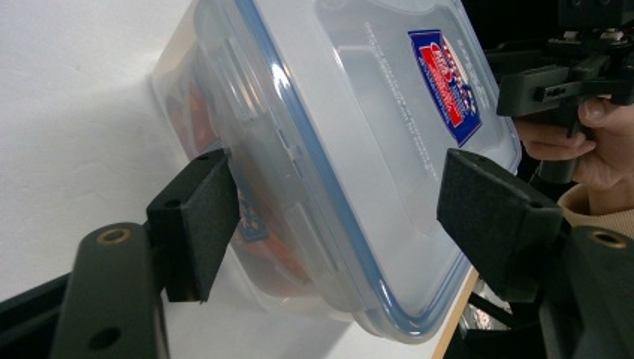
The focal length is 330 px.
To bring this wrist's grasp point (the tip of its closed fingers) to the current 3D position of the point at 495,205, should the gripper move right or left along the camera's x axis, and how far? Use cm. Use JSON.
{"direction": "right", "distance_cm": 3.7}

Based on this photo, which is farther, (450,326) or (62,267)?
(450,326)

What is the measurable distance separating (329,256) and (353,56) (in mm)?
61

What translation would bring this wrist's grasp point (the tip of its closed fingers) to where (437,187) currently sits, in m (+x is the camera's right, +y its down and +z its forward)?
(0.037, 0.007, 0.004)

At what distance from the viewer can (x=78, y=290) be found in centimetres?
5.3

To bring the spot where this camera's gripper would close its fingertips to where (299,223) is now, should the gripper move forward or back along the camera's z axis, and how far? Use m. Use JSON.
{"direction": "back", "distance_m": 0.026}

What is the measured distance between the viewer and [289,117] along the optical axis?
7.6 centimetres

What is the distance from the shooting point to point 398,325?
8.0 cm

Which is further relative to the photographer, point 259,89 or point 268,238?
point 268,238

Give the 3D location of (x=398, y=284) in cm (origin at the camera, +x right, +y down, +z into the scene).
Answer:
(2.1, 2.8, 8.5)

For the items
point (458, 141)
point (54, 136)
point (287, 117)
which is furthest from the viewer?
point (458, 141)

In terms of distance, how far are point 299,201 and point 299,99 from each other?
2.4cm

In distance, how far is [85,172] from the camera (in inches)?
4.05

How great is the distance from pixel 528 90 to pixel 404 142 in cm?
12.2

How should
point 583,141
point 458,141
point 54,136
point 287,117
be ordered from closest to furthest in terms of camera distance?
point 287,117 → point 54,136 → point 458,141 → point 583,141

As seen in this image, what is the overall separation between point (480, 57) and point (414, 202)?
146mm

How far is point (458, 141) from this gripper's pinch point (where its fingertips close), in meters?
0.062

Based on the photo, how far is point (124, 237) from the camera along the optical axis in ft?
0.219

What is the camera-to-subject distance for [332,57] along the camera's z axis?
0.302ft

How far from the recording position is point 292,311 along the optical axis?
13.8 cm

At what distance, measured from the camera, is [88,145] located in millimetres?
105

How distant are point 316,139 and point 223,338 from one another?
0.279 feet

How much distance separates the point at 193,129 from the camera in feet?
0.379

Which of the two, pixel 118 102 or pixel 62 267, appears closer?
pixel 62 267

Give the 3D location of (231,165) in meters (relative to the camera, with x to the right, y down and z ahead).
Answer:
(-0.025, -0.004, 0.094)

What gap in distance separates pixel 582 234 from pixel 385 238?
0.137 feet

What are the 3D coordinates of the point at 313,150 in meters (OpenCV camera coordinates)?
(-0.001, -0.007, 0.076)
